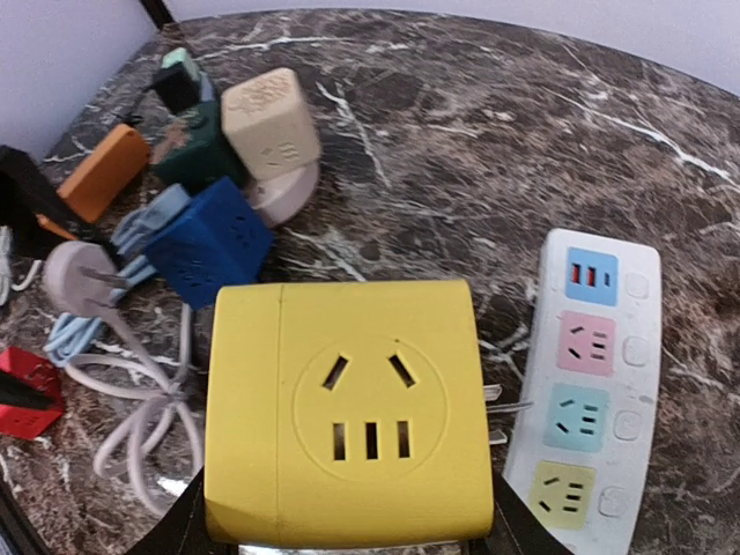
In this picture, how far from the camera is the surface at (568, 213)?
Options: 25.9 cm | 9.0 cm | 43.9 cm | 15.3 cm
25.9 cm
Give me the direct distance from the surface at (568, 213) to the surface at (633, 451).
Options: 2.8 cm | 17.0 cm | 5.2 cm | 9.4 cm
17.0 cm
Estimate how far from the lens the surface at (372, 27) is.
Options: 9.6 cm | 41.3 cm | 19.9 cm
41.3 cm
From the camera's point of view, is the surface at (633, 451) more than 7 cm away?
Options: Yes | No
Yes
